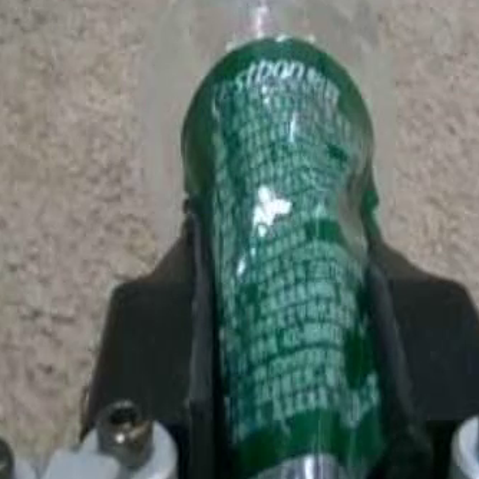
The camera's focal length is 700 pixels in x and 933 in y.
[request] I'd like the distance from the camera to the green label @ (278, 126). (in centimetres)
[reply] 12 centimeters
